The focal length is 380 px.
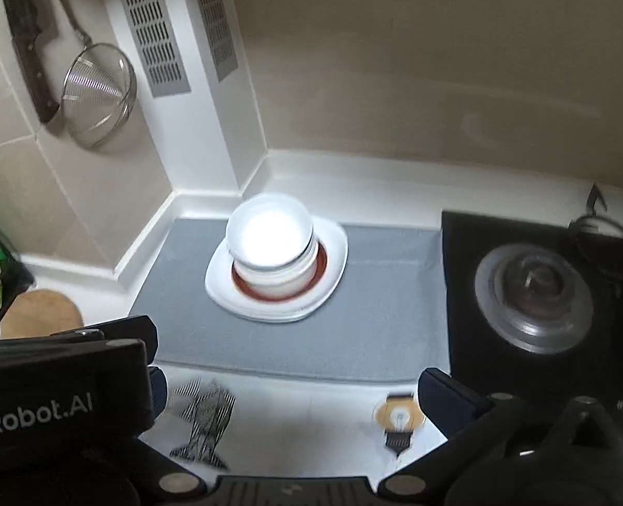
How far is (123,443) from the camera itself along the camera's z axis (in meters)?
0.066

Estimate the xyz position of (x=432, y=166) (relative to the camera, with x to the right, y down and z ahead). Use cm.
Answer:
(23.5, -16.8, 71.2)

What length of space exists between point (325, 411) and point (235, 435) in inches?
4.49

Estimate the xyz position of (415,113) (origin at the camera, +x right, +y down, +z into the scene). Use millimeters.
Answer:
(190, -254, 654)

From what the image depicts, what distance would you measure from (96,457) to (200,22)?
2.003ft

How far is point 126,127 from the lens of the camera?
0.578 m

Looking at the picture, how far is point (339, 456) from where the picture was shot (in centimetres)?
39.9

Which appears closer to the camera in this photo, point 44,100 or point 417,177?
point 44,100

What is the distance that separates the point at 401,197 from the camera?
2.344 ft

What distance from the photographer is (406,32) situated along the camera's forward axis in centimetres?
54.8

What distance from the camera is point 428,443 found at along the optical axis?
1.285 ft

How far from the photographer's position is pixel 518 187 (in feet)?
2.203

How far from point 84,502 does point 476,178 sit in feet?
2.504

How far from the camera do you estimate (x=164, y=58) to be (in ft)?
1.739

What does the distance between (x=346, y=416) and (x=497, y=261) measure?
0.344 m

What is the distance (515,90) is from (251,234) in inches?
20.01

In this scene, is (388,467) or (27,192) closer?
(388,467)

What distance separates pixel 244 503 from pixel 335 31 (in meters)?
0.674

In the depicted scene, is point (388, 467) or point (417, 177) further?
point (417, 177)

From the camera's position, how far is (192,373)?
499 mm

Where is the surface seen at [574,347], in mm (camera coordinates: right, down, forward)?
(380, 128, 448)

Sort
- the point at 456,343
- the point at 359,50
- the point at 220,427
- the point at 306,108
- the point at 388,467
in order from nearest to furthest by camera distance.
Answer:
the point at 388,467, the point at 220,427, the point at 456,343, the point at 359,50, the point at 306,108

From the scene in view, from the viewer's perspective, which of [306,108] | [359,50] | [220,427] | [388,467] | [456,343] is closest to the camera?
[388,467]
